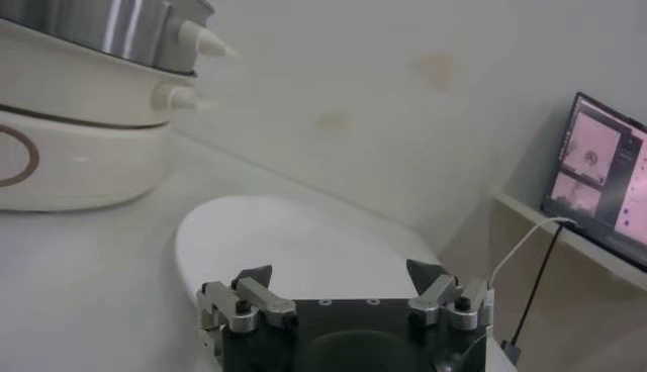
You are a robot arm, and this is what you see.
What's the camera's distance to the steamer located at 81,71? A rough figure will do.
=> 0.25 meters from the camera.
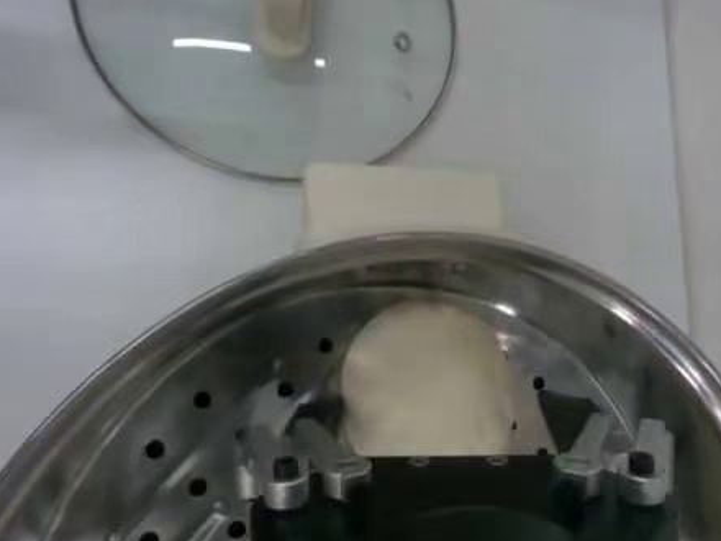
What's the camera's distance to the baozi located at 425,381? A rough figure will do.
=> 0.22 meters from the camera.
